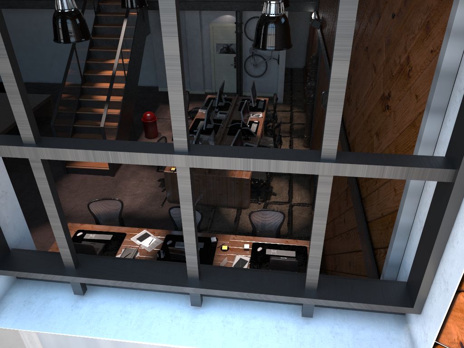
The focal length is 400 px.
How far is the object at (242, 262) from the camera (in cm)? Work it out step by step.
Edge pixels: (233, 261), (249, 262)
Physical size ~ 23.3 cm
Size in the image = sqrt((249 - 233)**2 + (262 - 261)**2) = 16 px
Depth = focal length * physical size / size in the image = 400 * 23.3 / 16 = 582.5 cm
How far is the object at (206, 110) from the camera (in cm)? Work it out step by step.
Edge pixels: (199, 109), (211, 111)
Physical size ~ 33.3 cm
Size in the image = sqrt((211 - 199)**2 + (111 - 109)**2) = 12 px
Depth = focal length * physical size / size in the image = 400 * 33.3 / 12 = 1110.0 cm
